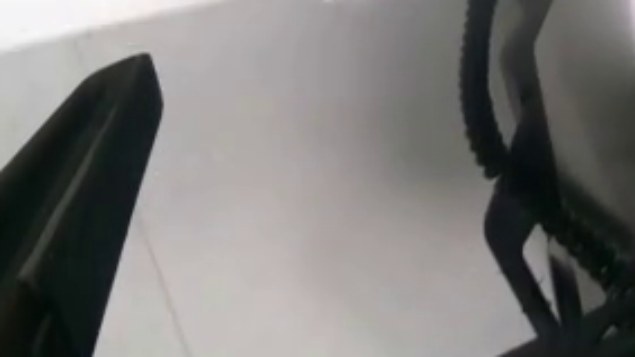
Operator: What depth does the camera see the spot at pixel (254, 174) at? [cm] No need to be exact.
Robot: Around 67 centimetres.
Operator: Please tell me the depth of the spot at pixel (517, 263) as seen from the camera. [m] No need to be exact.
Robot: Around 0.48 metres.
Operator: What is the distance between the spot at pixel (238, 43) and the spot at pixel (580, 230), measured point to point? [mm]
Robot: Around 319 millimetres.
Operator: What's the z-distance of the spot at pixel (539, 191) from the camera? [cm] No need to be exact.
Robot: Around 46 centimetres.
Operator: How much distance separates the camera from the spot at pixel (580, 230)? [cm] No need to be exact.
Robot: Around 45 centimetres.
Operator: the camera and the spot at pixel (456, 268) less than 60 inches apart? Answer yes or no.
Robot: Yes.
